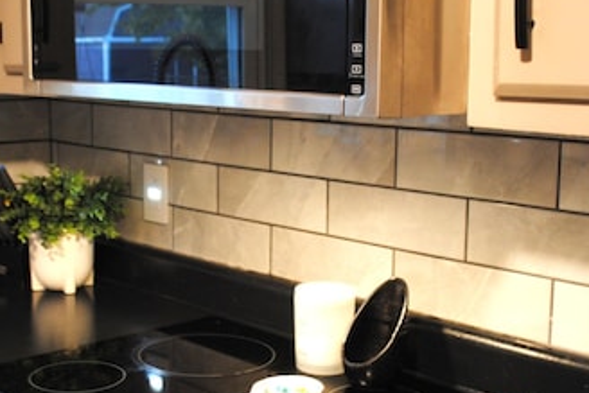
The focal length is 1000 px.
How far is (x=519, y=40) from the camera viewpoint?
1.14 meters

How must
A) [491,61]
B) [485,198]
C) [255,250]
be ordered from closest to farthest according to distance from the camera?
[491,61] < [485,198] < [255,250]

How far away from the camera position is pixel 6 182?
2.18m

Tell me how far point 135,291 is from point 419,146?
0.83 metres

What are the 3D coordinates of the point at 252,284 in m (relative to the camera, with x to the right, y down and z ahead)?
(-0.08, 0.17, 1.95)

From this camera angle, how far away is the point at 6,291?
7.14 feet

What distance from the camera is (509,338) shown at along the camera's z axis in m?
1.57

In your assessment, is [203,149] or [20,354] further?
[203,149]

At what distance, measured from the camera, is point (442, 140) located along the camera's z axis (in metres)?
1.64

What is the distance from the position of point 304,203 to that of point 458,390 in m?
0.46

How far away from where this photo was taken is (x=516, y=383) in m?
1.55

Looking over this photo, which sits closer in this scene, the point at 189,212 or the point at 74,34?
the point at 74,34

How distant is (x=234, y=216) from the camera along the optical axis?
6.62ft

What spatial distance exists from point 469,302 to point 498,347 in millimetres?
93

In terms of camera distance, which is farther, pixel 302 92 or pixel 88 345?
pixel 88 345

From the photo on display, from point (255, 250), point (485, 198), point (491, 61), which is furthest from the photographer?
point (255, 250)

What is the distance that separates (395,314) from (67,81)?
0.69 meters

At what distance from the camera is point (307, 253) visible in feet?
6.14

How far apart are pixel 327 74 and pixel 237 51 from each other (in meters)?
0.18

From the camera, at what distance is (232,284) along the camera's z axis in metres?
1.99

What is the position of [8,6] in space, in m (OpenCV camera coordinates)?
(-0.57, -0.38, 1.96)

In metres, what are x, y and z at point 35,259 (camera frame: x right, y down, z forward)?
(-0.57, 0.14, 2.15)

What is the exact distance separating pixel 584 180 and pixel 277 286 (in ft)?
2.17
